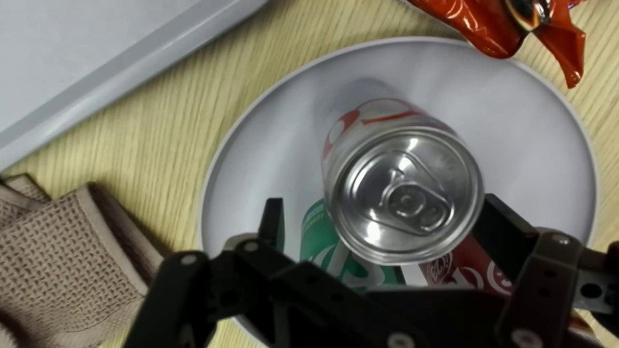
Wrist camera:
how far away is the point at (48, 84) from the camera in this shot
20.8 centimeters.
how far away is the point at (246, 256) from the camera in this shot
10.7 centimeters.
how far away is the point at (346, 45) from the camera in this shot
20.5 centimeters.
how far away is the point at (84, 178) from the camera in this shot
23.6 centimeters.
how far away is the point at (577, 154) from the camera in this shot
22.1 centimeters.
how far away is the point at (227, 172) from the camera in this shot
22.4 centimeters.
